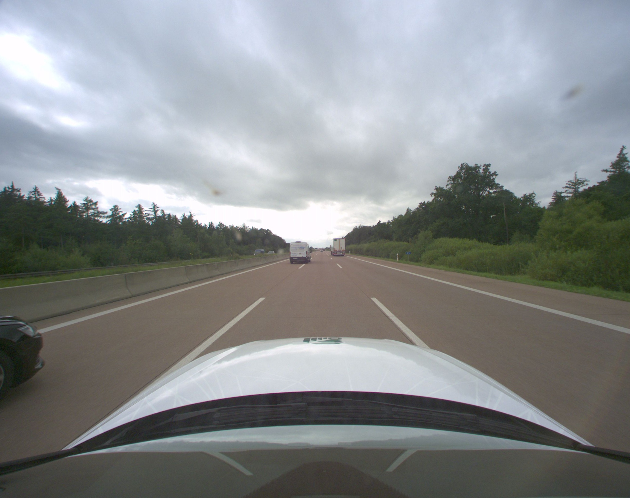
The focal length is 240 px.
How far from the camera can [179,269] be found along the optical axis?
36.4ft

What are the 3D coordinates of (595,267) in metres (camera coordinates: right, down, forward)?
(13.99, 0.97, 11.95)

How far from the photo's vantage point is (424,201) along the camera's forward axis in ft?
198

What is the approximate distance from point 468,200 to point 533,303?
51806mm

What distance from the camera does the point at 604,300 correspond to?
21.3 ft

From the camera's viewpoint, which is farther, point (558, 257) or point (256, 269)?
point (256, 269)

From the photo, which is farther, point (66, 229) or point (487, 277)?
point (66, 229)

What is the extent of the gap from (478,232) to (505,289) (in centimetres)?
5515

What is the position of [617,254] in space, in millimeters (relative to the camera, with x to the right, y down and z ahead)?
(14416, 349, 11405)

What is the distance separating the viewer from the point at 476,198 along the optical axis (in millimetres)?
51106

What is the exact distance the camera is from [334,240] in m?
50.4

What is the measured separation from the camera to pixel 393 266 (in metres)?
19.8

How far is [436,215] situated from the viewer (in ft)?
203

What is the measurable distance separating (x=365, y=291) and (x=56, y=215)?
104 meters

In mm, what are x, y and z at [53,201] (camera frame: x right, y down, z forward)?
(-81204, -13880, 72015)

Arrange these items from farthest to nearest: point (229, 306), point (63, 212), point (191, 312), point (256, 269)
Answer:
point (63, 212) > point (256, 269) > point (229, 306) > point (191, 312)

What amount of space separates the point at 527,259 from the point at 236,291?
2128 cm

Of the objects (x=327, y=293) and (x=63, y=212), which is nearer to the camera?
(x=327, y=293)

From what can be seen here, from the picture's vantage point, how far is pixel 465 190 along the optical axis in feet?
168

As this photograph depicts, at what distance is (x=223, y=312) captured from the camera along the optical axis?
5779 mm

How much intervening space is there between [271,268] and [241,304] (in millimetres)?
12545

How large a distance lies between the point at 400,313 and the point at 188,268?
10.6 meters

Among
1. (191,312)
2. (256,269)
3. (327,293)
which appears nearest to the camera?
(191,312)
